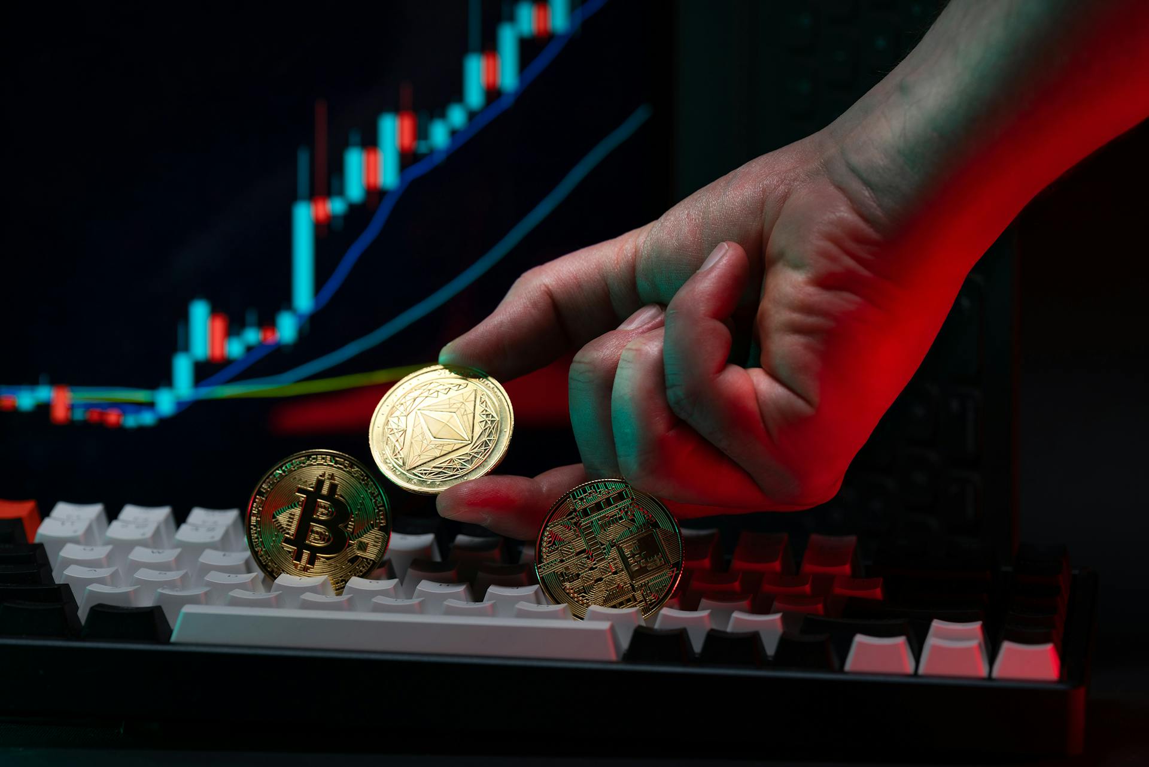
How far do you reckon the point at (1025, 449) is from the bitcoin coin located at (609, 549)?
Approx. 207 mm.

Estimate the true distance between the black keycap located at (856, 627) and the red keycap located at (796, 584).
Approx. 49 mm.

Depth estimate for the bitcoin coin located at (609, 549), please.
Approx. 399 mm.

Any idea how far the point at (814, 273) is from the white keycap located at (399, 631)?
Approx. 149 mm.

